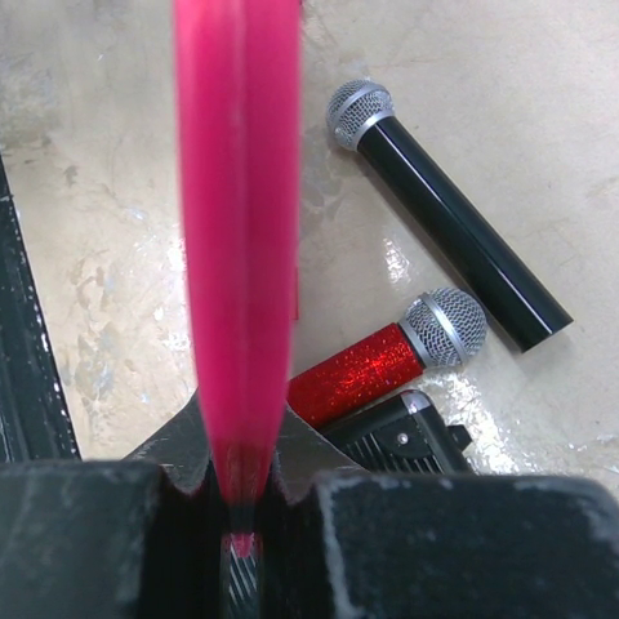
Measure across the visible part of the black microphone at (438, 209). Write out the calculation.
Actual size ≈ 22.1 cm
Edges: (340, 89), (543, 339)
Apparent size = √((543 - 340)² + (339 - 89)²) = 322 px
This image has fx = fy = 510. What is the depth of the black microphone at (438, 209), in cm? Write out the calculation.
Distance = focal length × actual size / apparent size = 510 × 22.1 / 322 = 35.0 cm
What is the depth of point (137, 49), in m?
0.505
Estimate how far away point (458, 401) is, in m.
0.335
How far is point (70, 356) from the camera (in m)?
0.441
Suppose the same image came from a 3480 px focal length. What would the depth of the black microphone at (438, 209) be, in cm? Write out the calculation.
Distance = focal length × actual size / apparent size = 3480 × 22.1 / 322 = 238.8 cm
